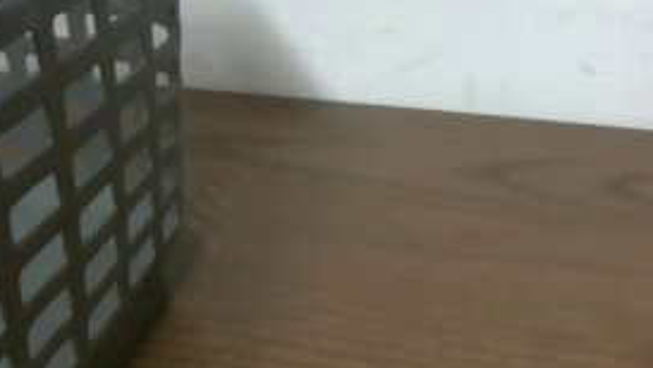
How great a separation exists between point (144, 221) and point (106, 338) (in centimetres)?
6.9

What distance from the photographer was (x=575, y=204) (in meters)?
0.493

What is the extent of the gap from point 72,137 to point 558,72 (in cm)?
41.7

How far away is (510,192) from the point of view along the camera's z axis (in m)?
0.512

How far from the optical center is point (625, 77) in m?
0.579

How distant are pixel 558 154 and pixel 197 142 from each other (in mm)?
266

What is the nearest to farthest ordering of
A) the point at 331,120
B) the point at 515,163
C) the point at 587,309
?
the point at 587,309 < the point at 515,163 < the point at 331,120

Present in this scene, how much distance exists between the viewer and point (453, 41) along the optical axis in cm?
60.5

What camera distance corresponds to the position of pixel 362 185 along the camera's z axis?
52.5 cm

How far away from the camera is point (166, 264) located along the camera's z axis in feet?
1.326

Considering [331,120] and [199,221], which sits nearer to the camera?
[199,221]

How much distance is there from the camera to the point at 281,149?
578mm

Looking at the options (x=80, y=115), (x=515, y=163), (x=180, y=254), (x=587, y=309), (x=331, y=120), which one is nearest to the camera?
(x=80, y=115)

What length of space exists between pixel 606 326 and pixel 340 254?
155 mm

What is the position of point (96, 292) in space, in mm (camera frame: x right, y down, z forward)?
(-89, 44, 323)

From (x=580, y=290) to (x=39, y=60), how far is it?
29.0 cm

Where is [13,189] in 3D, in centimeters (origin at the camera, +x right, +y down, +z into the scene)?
(-9.0, 0.2, 24.3)

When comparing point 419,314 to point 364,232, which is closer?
point 419,314

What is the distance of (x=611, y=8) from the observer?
559 mm

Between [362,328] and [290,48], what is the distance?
0.317m

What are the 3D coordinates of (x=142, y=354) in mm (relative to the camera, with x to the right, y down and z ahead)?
(-85, 81, 380)

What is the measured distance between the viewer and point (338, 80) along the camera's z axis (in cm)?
64.8

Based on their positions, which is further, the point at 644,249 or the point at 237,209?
the point at 237,209
